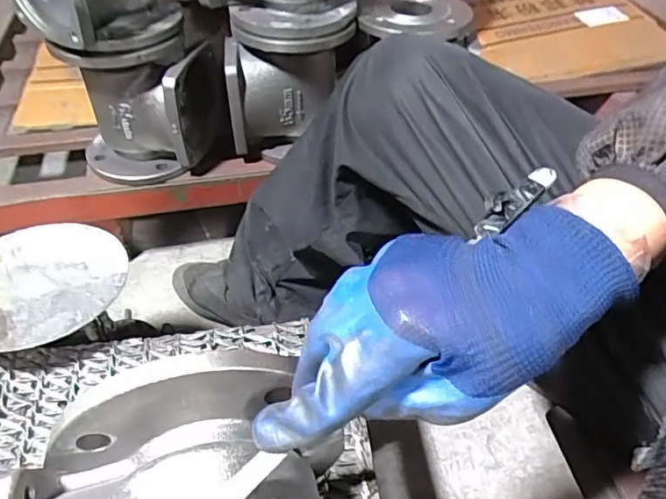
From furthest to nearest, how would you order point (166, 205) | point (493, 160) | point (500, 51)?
point (500, 51) → point (166, 205) → point (493, 160)

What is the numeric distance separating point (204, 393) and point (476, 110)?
0.264 m

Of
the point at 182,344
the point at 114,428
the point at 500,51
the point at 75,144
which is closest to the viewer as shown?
the point at 114,428

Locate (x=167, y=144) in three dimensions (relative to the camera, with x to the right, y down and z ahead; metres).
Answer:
(-0.246, -0.156, 0.810)

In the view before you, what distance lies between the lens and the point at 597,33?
46.66 inches

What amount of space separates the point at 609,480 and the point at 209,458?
29.1cm

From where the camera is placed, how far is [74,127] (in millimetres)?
916

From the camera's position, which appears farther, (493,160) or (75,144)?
(75,144)

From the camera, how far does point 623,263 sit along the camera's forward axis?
0.235 meters

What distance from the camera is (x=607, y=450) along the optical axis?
15.28 inches

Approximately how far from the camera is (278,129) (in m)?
0.852

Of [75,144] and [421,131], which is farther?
[75,144]

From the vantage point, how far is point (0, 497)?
0.408 metres

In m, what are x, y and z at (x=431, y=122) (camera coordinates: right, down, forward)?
(0.072, -0.093, 0.399)

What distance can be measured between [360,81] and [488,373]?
0.926 ft

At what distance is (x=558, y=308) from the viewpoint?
9.05 inches

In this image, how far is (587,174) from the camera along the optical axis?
302 mm

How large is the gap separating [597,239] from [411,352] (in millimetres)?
97

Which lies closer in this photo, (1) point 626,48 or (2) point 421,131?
(2) point 421,131

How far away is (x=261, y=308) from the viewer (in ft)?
2.115

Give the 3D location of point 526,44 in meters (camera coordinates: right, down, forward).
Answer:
(0.417, -0.441, 1.176)

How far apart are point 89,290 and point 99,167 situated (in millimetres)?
392

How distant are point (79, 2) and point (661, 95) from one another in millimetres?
597
